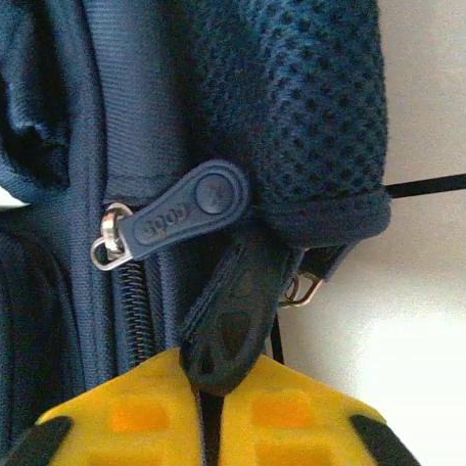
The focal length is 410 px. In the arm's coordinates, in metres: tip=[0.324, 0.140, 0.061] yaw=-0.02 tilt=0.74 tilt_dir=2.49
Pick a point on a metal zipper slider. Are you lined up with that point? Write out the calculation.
Metal zipper slider: at (210, 199)
Going straight down, the gripper lands at: (296, 320)
Offset right in the image ≈ 0.005 m (measured parallel to the ground, though from here the point appears left of the landing spot)
Offset up in the image ≈ 0.040 m
Image right, in the arm's axes = (cos(yaw), sin(yaw)) = (cos(-0.02), sin(-0.02)) = (1.000, -0.020)
Image up, in the arm's axes = (-sin(yaw), cos(yaw)) = (0.020, 1.000)
Move = offset right * image right + offset up * image up = 0.005 * (1.000, -0.020) + 0.040 * (0.020, 1.000) = (0.006, 0.040) m
Target = tip + move = (0.324, 0.140) + (0.006, 0.040) = (0.330, 0.180) m
Length of the move = sqrt(0.006^2 + 0.040^2) = 0.040 m
Lined up (within 0.02 m)? 0.040 >= 0.02, so no
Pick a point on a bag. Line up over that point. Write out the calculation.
Bag: at (182, 131)
Going straight down, the gripper lands at: (296, 320)
Offset right in the image ≈ -0.006 m
Offset up in the image ≈ 0.056 m
Image right, in the arm's axes = (cos(yaw), sin(yaw)) = (cos(-0.02), sin(-0.02)) = (1.000, -0.020)
Image up, in the arm's axes = (-sin(yaw), cos(yaw)) = (0.020, 1.000)
Move = offset right * image right + offset up * image up = -0.006 * (1.000, -0.020) + 0.056 * (0.020, 1.000) = (-0.005, 0.056) m
Target = tip + move = (0.324, 0.140) + (-0.005, 0.056) = (0.319, 0.196) m
Length of the move = sqrt((-0.005)^2 + 0.056^2) = 0.056 m
Already lined up (within 0.02 m)? 0.056 >= 0.02, so no
